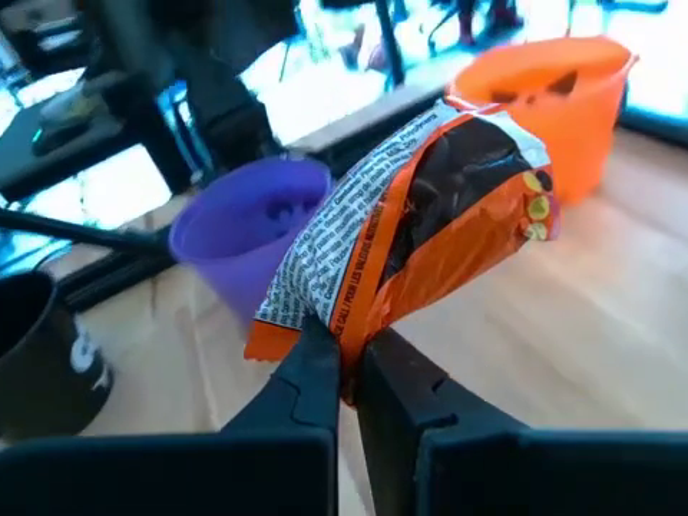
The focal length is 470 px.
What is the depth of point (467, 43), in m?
2.97
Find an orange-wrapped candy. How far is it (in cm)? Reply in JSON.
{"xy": [429, 228], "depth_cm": 9.0}
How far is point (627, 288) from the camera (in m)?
0.35
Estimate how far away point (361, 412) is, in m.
0.09
